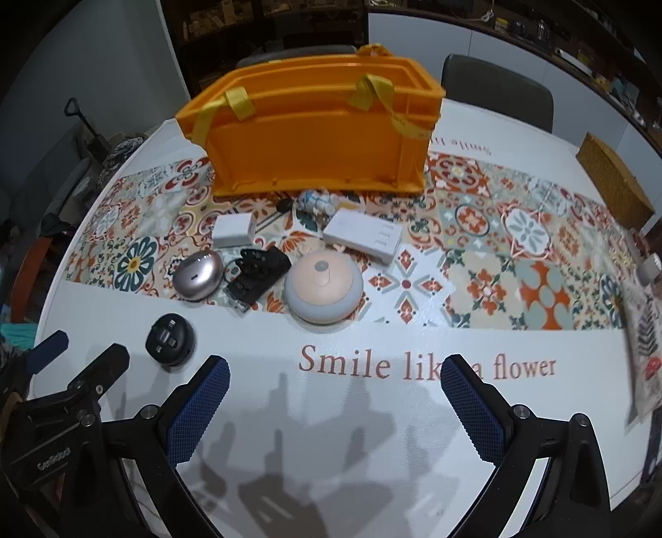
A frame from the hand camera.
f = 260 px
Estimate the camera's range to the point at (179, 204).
33.9 cm

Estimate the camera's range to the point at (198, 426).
7.6 cm

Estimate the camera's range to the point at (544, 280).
24.0 cm

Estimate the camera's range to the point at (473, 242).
27.0 cm

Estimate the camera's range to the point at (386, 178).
29.8 cm

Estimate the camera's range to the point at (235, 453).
18.3 cm

